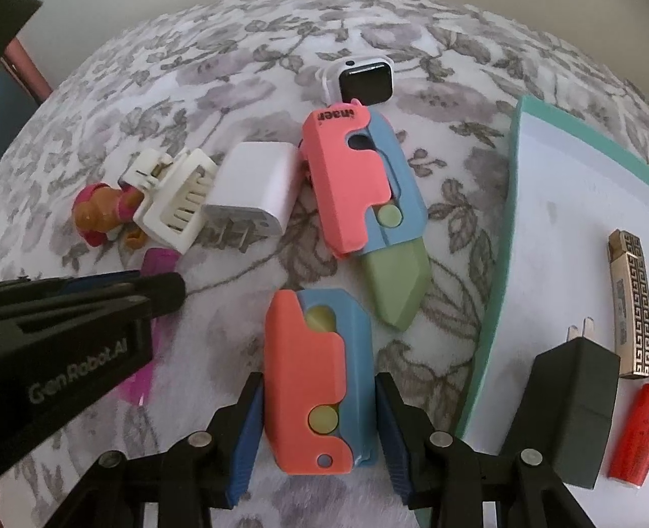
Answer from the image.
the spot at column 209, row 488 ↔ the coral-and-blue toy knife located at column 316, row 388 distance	5.1 centimeters
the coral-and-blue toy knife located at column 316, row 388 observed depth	9.9 centimeters
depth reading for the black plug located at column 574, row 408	6.7 centimeters
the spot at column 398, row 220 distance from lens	12.4 centimeters
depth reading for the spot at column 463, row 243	14.0 centimeters
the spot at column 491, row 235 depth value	14.0 centimeters
